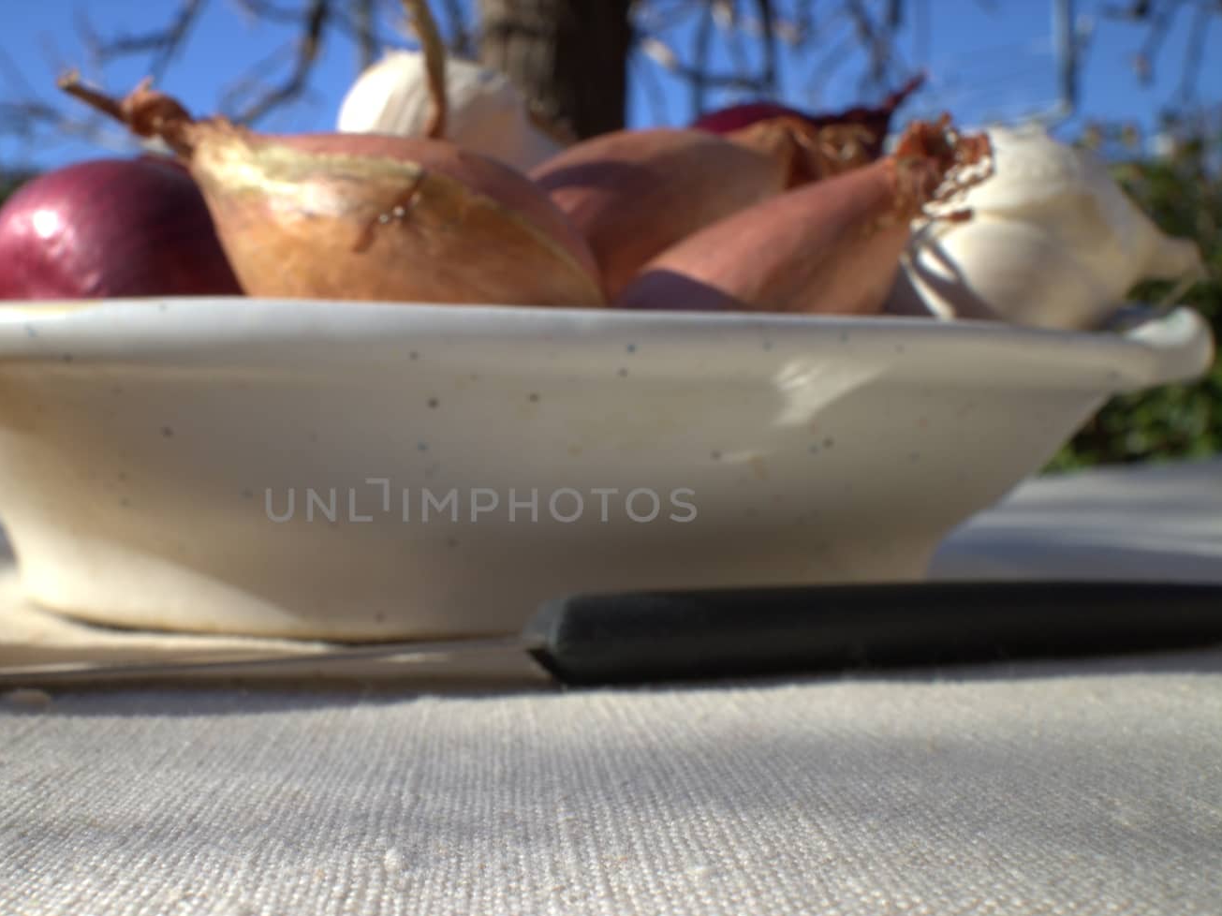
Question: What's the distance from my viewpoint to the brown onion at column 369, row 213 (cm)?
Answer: 25.6 centimeters

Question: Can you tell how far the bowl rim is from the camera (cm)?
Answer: 24.1 centimeters

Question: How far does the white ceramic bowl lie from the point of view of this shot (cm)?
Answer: 25.6 centimeters

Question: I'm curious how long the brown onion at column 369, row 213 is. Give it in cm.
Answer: 9.8 centimeters

